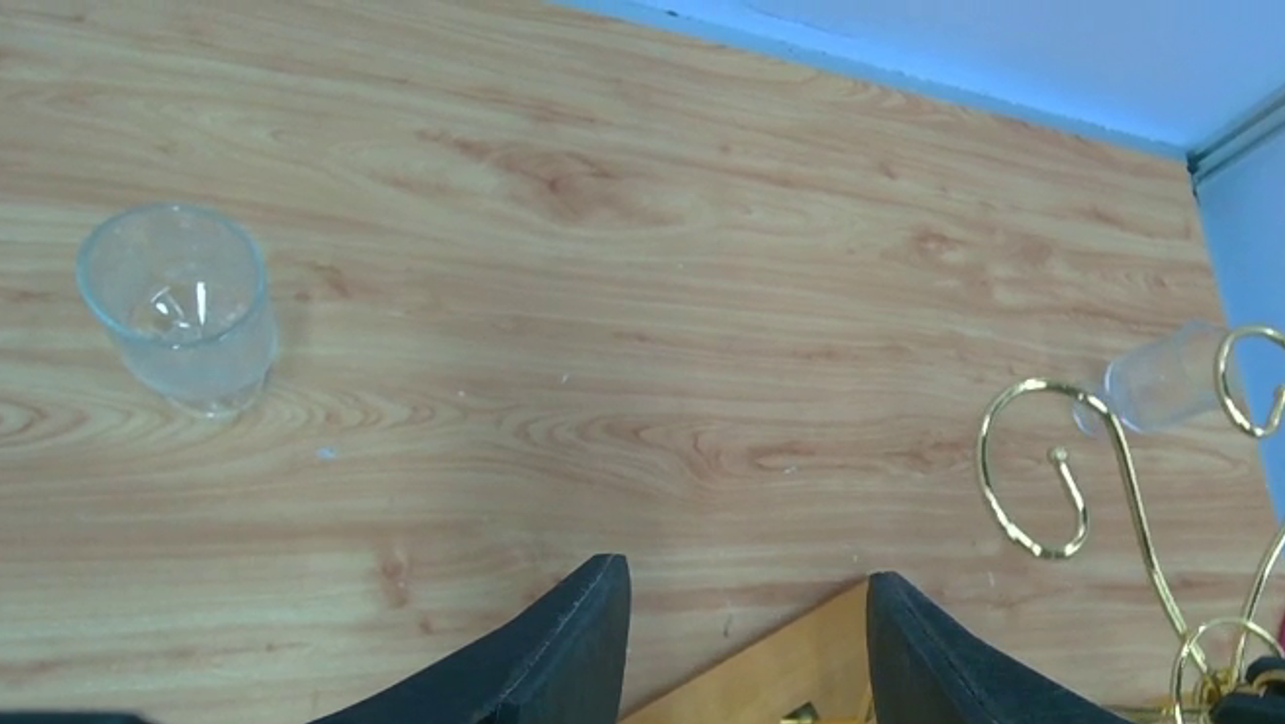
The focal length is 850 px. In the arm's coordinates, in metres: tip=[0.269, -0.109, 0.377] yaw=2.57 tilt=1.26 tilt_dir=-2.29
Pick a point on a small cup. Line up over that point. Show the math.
Small cup: at (178, 302)
Spot straight below the gripper: (480, 718)
Error right in the picture ~ -0.170 m
Error up in the picture ~ 0.178 m
Picture right, in the arm's axes = (cos(yaw), sin(yaw)) = (cos(2.57), sin(2.57)) = (-0.841, 0.541)
Picture up, in the arm's axes = (-sin(yaw), cos(yaw)) = (-0.541, -0.841)
Move = error right * picture right + error up * picture up = -0.170 * (-0.841, 0.541) + 0.178 * (-0.541, -0.841) = (0.047, -0.242) m
Target = tip + move = (0.269, -0.109) + (0.047, -0.242) = (0.316, -0.351) m
Distance to move = sqrt(0.047**2 + (-0.242)**2) = 0.247 m
Lined up to begin with (within 0.02 m)? 0.247 >= 0.02, so no
